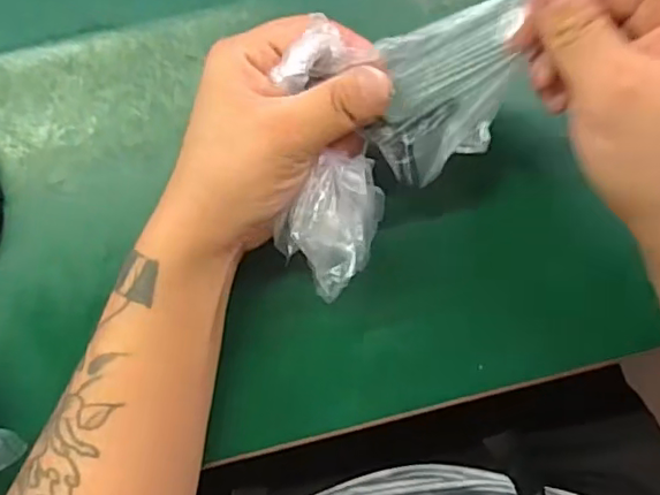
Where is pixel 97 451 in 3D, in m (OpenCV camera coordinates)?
(-0.106, 0.093, 0.313)

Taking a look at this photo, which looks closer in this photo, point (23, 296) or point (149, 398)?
point (149, 398)

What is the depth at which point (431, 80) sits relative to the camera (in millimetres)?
307

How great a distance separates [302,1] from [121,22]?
103mm

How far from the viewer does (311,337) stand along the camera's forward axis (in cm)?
37.7

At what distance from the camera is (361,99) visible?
0.30 metres

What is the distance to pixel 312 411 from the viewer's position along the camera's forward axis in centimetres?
37.4

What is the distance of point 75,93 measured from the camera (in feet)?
1.25

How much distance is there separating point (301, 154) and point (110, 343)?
0.414ft

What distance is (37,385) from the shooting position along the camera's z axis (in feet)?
1.19

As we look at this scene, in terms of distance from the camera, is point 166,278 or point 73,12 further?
point 73,12

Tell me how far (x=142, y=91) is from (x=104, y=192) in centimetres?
6.1

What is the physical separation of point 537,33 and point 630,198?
0.08 m

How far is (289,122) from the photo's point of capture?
30.7cm

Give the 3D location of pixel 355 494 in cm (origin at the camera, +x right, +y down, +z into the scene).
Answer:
(1.7, 16.0, 44.2)

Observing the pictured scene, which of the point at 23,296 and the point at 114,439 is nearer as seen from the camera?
the point at 114,439

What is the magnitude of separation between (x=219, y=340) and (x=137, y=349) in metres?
0.05

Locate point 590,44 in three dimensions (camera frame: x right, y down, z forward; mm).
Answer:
(102, -80, 259)

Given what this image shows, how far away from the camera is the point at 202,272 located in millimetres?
324

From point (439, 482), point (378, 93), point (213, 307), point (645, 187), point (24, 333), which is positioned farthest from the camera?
point (439, 482)

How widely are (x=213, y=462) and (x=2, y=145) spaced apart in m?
0.21

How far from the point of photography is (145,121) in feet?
1.25

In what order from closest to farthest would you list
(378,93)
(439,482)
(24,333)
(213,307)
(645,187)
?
1. (645,187)
2. (378,93)
3. (213,307)
4. (24,333)
5. (439,482)
